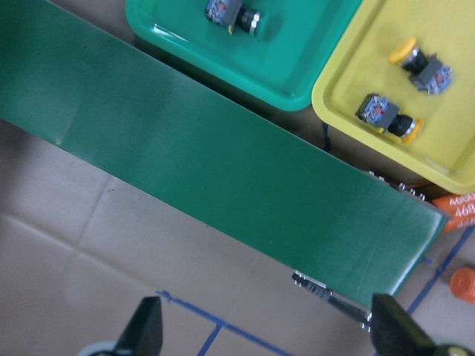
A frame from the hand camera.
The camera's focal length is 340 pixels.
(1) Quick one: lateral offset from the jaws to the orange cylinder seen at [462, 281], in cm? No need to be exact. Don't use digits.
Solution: right by thirty centimetres
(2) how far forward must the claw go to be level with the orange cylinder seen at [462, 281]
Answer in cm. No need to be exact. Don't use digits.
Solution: thirty-one centimetres
